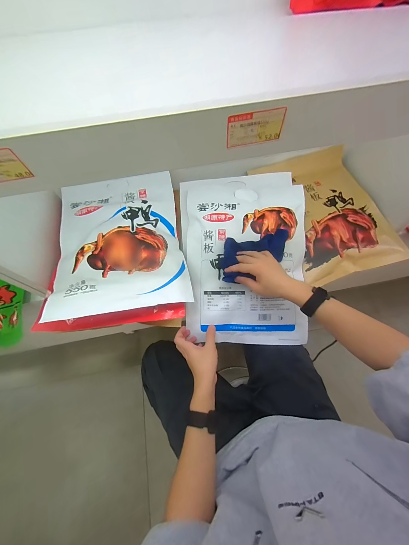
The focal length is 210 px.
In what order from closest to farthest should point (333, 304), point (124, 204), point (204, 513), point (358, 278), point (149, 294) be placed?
point (204, 513) < point (333, 304) < point (149, 294) < point (124, 204) < point (358, 278)

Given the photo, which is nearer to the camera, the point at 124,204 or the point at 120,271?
the point at 120,271

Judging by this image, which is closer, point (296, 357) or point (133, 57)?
point (296, 357)

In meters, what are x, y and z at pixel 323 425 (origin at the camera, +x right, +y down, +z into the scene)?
(0.205, 0.262, 0.365)

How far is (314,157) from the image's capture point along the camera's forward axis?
661mm

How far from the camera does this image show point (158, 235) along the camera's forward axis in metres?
0.569

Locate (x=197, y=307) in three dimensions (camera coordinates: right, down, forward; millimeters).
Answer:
(-17, 90, 549)

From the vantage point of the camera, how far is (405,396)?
0.914ft

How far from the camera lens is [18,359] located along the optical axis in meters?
1.108

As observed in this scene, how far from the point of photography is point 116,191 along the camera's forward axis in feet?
2.051

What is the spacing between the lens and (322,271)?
56.3 cm

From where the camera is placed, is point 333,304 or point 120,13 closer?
point 333,304

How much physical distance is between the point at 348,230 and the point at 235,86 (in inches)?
20.75

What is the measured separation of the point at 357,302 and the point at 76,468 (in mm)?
1807

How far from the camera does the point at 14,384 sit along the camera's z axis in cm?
109.5

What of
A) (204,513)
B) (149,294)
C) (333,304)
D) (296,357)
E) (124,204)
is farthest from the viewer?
(124,204)

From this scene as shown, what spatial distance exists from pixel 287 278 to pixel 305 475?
1.035 ft

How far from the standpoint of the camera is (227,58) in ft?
1.903

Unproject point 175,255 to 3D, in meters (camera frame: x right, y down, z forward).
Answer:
(-0.074, -0.043, 0.541)

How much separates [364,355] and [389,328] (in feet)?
0.202

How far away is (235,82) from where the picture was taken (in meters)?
0.613

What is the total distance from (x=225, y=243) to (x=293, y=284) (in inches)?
7.43

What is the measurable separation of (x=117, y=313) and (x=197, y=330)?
199mm
